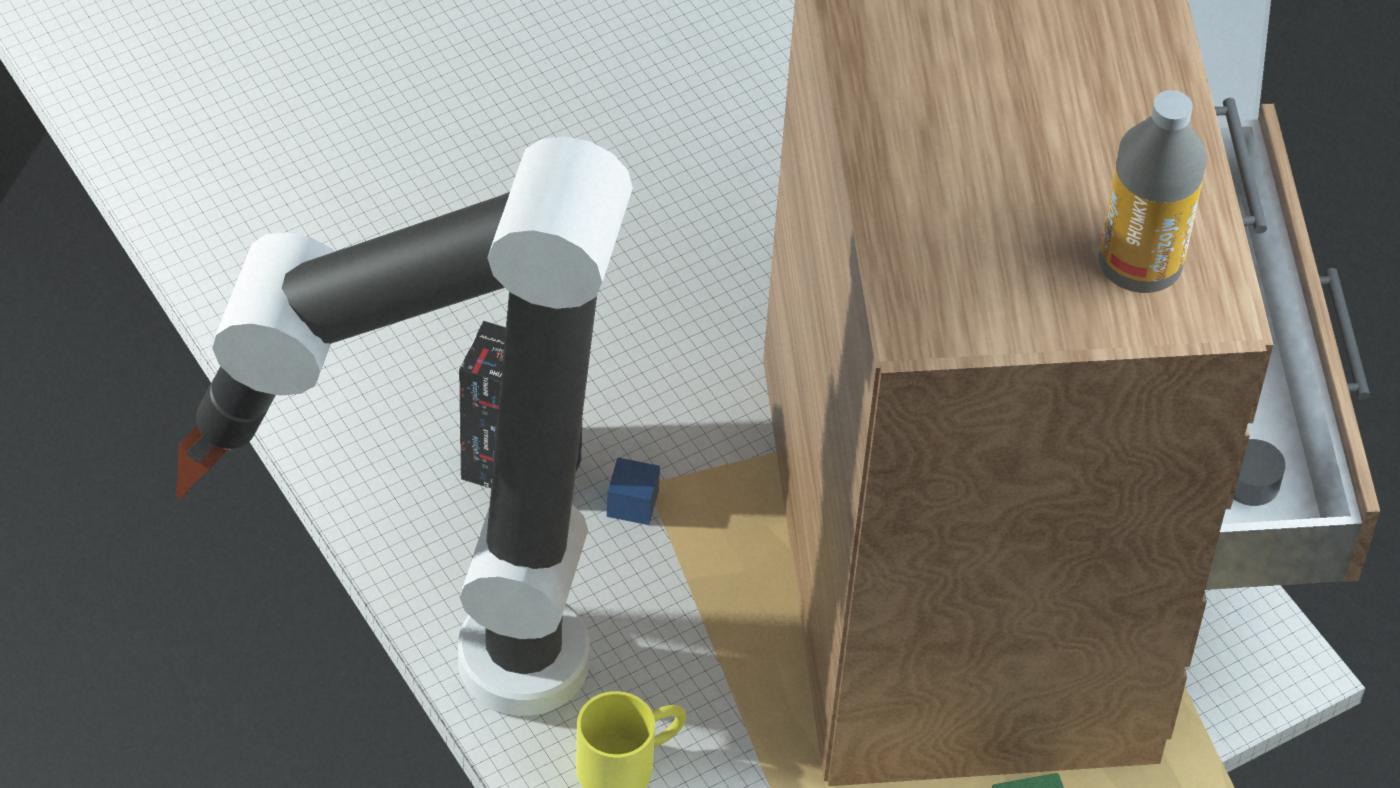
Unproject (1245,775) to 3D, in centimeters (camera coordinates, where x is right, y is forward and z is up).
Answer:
(65.9, 458.0, -46.1)

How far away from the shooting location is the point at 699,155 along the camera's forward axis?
3946 millimetres

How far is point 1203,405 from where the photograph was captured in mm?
3073

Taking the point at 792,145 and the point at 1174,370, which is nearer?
the point at 1174,370

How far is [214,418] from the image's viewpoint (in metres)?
3.306

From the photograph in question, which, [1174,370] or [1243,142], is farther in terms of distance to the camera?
[1243,142]

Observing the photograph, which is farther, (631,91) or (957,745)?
(631,91)

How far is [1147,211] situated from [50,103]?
142.8 cm

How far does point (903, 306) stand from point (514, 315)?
0.322 m

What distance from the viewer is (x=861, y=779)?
3481mm

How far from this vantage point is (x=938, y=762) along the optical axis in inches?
136.65

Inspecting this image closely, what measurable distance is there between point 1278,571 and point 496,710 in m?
0.736

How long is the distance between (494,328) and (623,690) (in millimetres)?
361

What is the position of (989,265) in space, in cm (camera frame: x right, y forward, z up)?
(23.4, 306.6, 10.4)

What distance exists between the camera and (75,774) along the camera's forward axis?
451.4cm

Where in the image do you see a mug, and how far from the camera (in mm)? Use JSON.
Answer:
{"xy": [620, 740], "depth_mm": 3501}

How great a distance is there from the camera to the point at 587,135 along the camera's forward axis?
3957mm

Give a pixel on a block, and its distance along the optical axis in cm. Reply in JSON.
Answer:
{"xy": [633, 491], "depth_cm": 362.7}

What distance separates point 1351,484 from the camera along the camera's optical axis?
329.2 centimetres
